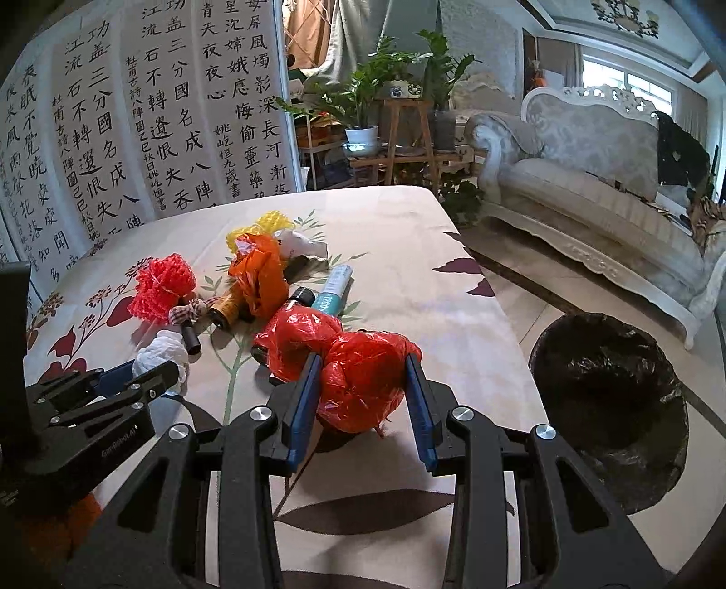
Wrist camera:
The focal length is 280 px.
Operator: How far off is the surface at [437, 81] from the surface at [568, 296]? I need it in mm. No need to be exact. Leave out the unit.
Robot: 1212
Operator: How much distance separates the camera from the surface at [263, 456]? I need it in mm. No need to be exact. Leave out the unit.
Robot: 62
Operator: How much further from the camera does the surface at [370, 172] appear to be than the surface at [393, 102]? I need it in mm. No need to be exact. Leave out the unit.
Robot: 431
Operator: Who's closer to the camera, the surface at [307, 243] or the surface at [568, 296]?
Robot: surface at [307, 243]
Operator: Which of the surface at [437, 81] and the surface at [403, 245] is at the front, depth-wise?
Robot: surface at [403, 245]
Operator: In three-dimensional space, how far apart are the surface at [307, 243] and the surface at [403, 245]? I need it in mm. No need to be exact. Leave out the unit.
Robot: 105
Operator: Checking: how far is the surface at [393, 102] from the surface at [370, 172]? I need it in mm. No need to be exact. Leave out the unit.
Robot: 471
